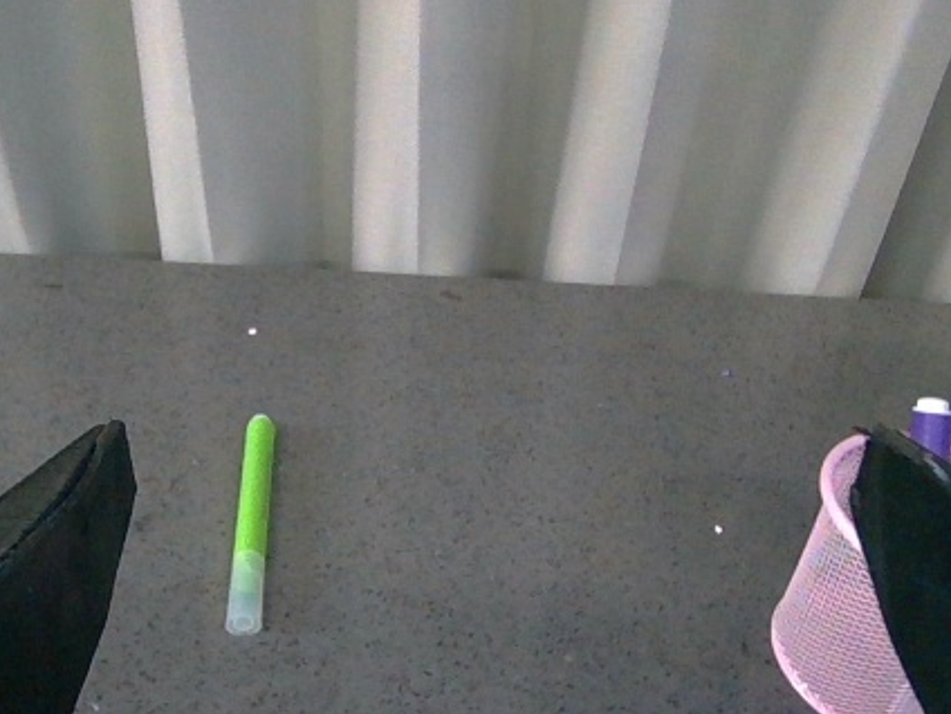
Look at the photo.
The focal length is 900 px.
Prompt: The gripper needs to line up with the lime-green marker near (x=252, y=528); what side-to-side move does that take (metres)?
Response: left by 0.083 metres

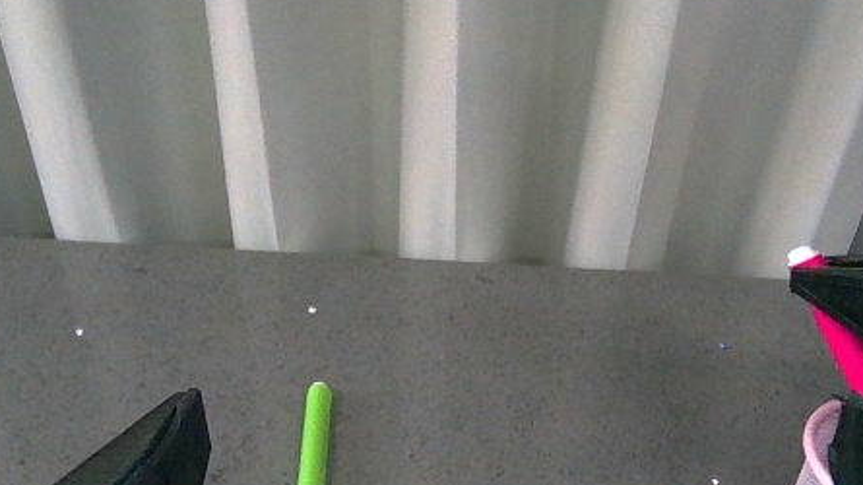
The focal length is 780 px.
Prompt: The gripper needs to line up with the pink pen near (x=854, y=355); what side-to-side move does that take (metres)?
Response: right by 0.161 metres

